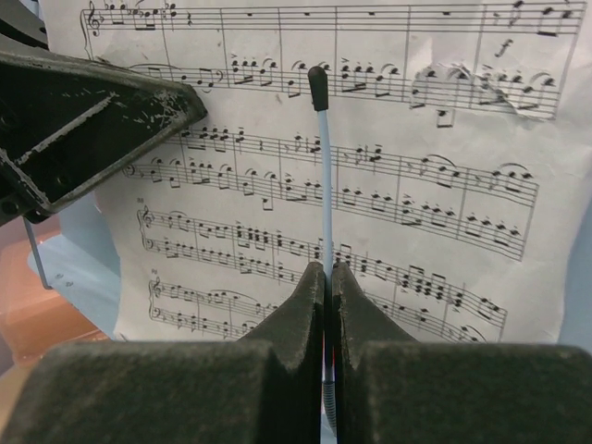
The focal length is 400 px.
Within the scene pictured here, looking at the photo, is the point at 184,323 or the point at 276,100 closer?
the point at 276,100

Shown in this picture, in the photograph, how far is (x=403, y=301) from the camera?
0.149m

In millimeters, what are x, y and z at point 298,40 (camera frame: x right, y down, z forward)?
(1, -63, 141)

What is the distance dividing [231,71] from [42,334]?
2.190 feet

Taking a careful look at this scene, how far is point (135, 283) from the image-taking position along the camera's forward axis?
0.232 metres

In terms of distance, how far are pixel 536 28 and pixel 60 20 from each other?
0.177 m

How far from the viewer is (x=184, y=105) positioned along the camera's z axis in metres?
0.160

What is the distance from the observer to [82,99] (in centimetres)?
16.5

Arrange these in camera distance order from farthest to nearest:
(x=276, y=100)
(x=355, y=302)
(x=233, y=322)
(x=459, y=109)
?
(x=233, y=322)
(x=276, y=100)
(x=459, y=109)
(x=355, y=302)

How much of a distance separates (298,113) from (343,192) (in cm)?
3.4

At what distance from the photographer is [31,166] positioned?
173mm

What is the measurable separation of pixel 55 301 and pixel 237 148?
0.613 m

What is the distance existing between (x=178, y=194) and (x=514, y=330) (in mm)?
151

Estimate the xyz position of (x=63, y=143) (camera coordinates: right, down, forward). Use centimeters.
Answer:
(-9.4, -3.2, 17.2)

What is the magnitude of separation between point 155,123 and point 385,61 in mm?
92

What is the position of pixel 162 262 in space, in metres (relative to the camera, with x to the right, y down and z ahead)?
(-0.068, 0.021, 0.214)

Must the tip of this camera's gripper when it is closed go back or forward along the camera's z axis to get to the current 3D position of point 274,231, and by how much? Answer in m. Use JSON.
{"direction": "forward", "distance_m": 0.025}

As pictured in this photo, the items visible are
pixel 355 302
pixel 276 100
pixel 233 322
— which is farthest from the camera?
pixel 233 322

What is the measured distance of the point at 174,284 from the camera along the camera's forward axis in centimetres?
21.6

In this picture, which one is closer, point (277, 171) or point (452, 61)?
point (452, 61)

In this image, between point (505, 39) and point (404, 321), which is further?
point (404, 321)

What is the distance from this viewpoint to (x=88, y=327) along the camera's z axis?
2.245 ft

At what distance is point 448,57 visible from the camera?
4.75 inches

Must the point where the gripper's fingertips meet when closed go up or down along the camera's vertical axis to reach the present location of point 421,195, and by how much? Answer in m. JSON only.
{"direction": "up", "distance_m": 0.027}

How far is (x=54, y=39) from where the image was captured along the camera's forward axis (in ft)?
0.572

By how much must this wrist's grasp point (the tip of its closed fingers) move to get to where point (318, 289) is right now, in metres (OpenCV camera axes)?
(-0.006, 0.001, -0.037)

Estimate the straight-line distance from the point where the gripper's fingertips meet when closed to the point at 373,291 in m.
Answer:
0.025
